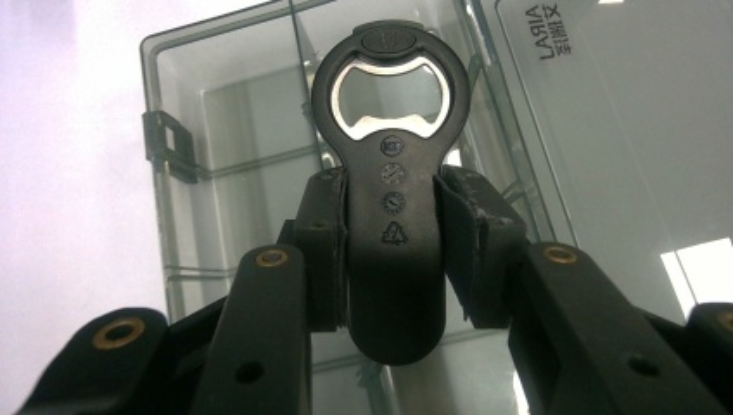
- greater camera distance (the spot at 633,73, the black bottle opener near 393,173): spot at 633,73
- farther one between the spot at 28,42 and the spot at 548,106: spot at 28,42
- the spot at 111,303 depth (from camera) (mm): 179
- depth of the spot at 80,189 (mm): 192
